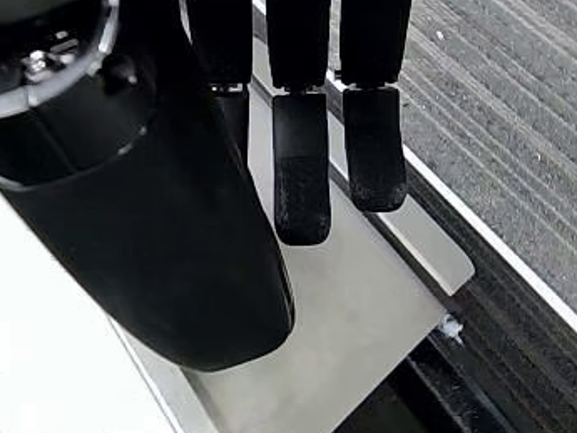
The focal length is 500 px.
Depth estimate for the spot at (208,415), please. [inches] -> 5.0 inches or so.
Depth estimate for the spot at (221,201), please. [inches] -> 2.5 inches or so.
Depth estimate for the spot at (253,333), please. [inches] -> 3.2 inches or so.
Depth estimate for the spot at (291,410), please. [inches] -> 5.2 inches or so.
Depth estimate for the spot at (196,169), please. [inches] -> 2.3 inches or so.
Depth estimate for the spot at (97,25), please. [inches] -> 1.8 inches or so.
